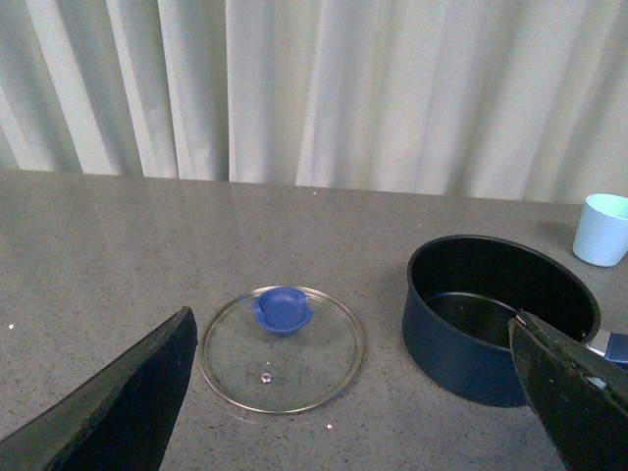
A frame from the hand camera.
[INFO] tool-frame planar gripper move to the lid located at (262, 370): 58 millimetres to the left, 228 millimetres down
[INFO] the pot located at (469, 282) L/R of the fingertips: right
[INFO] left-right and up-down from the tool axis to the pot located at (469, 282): 177 millimetres to the right, 205 millimetres down
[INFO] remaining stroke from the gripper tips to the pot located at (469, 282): 300 millimetres
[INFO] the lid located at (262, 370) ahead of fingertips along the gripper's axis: 188 millimetres
